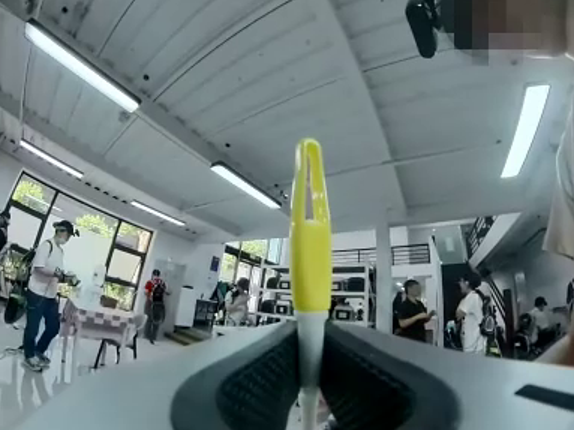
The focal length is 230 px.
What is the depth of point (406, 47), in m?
1.420
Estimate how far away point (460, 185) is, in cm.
300.3
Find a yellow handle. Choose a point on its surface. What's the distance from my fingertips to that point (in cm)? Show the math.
Where the fingertips would meet: at (323, 315), depth ≈ 11.0 cm
Yellow handle: at (307, 234), depth ≈ 10.3 cm
Ahead = object depth − fingertip depth = 10.3 − 11.0 = -0.7 cm
Right of the fingertips ≈ -0.8 cm
Down from the fingertips ≈ -4.3 cm
Straight-line distance = √(ahead² + right² + down²) = √((-0.7)² + (-0.8)² + (-4.3)²) = 4.4 cm
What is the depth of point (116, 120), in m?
2.214
